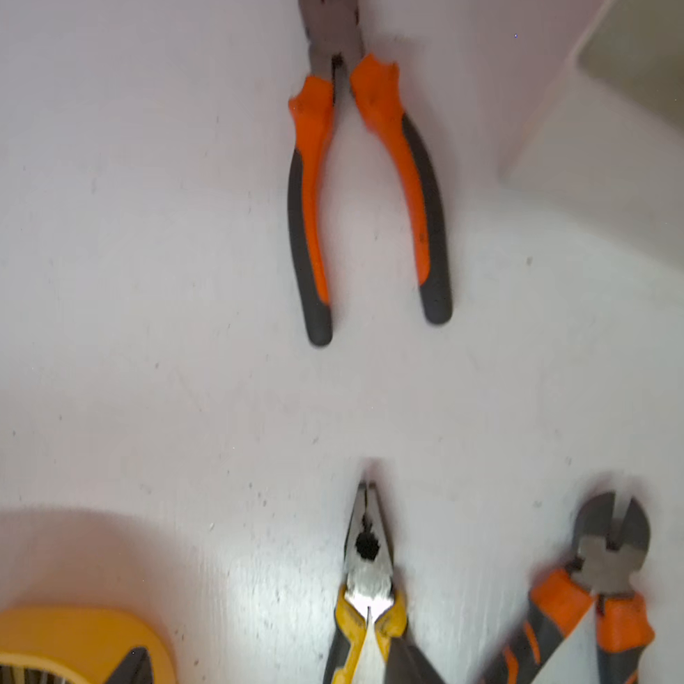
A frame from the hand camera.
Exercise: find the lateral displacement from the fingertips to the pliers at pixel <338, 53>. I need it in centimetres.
right 2.2 cm

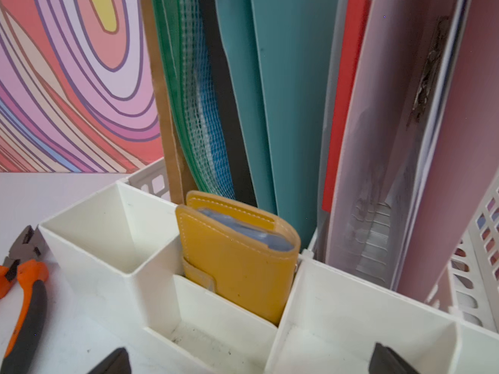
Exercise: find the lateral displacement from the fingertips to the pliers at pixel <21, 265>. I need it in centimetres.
left 20.9 cm

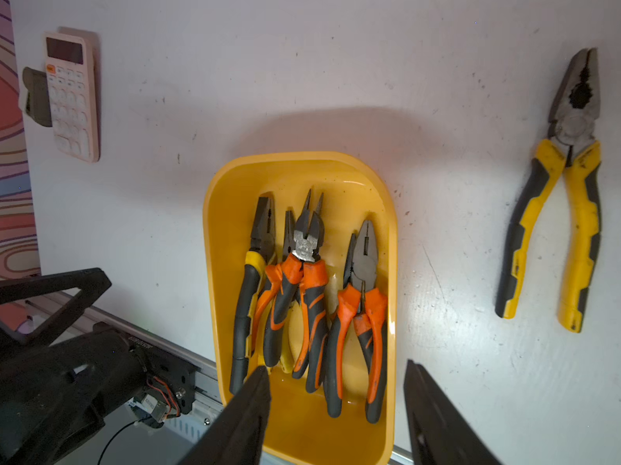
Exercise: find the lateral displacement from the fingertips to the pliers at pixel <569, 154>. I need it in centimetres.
right 15.0 cm

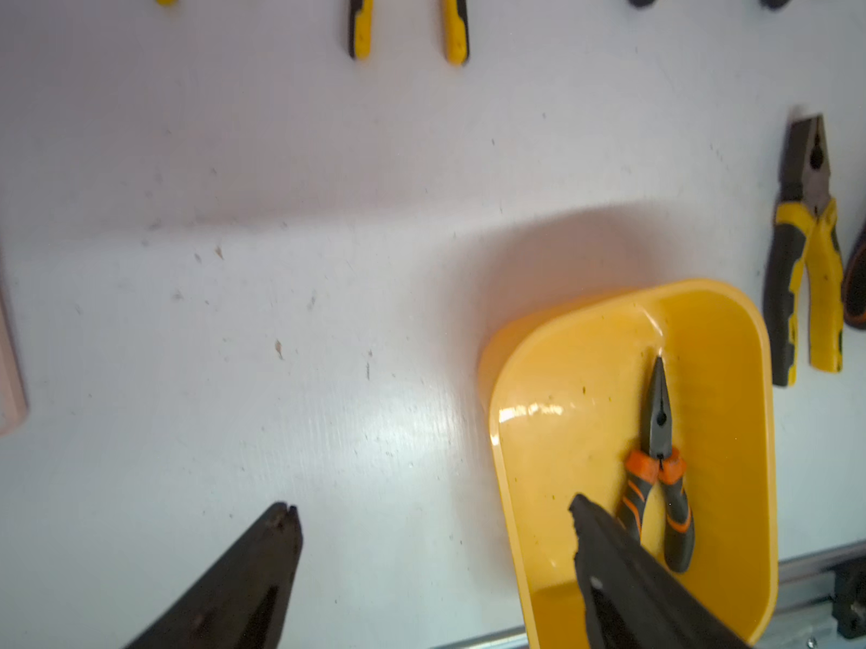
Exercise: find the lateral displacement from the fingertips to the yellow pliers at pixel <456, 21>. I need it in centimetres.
right 1.4 cm

